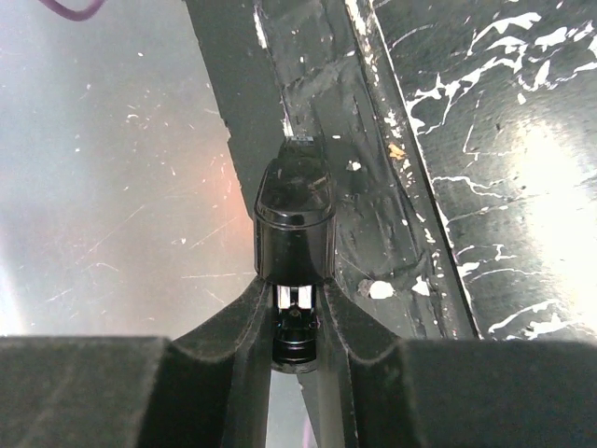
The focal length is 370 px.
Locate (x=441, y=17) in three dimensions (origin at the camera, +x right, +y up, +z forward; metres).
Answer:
(0.091, 0.134, 0.231)

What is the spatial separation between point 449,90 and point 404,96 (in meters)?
0.028

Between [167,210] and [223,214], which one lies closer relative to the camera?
[223,214]

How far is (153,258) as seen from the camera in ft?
1.131

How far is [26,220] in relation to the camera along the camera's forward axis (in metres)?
0.418

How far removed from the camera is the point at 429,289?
25.1 centimetres

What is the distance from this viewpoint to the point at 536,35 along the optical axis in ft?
0.696

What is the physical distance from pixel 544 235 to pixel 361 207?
0.114 metres

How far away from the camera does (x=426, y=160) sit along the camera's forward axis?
9.52 inches

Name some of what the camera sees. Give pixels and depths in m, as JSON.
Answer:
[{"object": "bare metal plate", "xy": [103, 187], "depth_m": 0.362}, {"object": "taped black strip", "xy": [373, 215], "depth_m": 0.261}, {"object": "stapler", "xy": [294, 215], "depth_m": 0.110}]

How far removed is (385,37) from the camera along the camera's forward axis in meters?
0.245

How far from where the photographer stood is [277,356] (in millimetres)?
129

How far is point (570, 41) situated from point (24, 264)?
54.8cm

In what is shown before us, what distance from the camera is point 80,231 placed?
1.252 ft

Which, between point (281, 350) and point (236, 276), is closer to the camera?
point (281, 350)

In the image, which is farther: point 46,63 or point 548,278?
point 46,63

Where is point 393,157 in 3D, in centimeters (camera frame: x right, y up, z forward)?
(6.5, 4.9, 25.4)

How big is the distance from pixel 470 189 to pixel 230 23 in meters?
0.222
